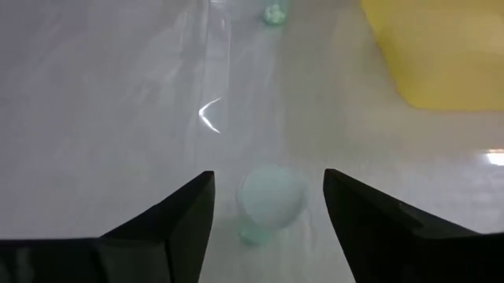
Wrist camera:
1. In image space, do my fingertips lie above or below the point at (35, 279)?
Above
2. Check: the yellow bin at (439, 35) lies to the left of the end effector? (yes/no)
No
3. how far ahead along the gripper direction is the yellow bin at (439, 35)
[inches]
3.4 inches
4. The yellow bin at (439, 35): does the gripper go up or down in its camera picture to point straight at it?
Up
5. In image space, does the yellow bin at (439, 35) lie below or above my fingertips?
Above
